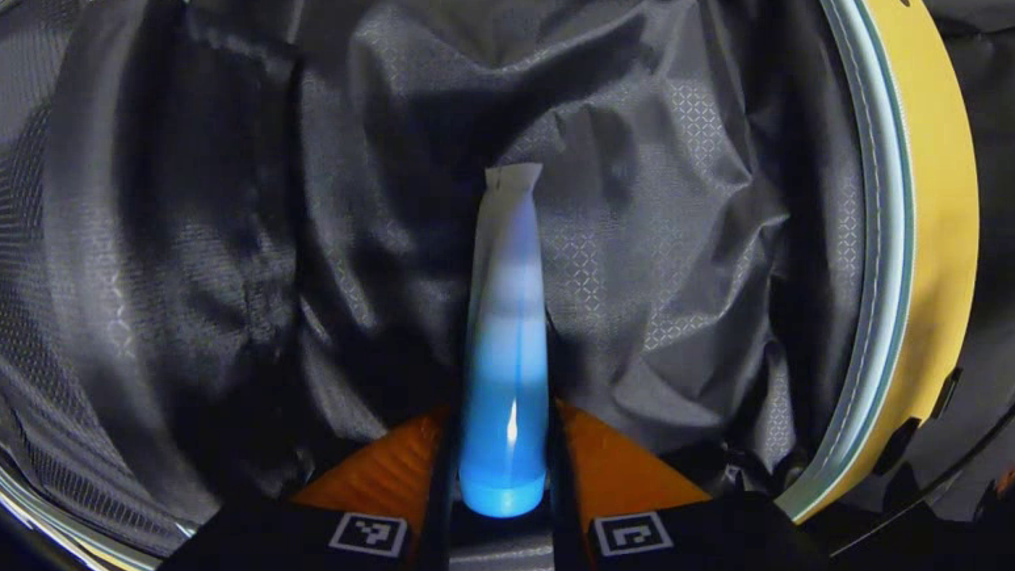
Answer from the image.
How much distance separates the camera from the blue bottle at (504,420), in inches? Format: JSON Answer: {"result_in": 4.3}
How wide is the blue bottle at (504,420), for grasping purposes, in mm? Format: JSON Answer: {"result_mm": 22}
